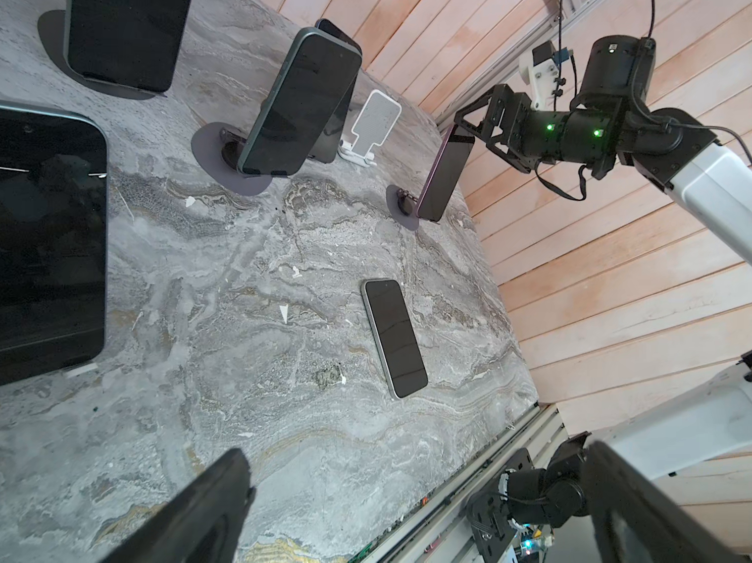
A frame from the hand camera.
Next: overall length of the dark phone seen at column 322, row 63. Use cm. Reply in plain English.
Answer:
Taking its longest dimension, the dark phone seen at column 322, row 63 measures about 14.5 cm.
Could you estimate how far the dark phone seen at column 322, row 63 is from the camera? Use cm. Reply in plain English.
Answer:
Relative to the camera, the dark phone seen at column 322, row 63 sits at a depth of 29.1 cm.
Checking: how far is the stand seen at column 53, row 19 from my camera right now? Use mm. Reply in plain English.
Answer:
From the lens, the stand seen at column 53, row 19 is about 296 mm away.
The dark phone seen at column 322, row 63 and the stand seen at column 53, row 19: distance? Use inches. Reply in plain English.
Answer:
Straight-line distance, the dark phone seen at column 322, row 63 to the stand seen at column 53, row 19: 9.4 in.
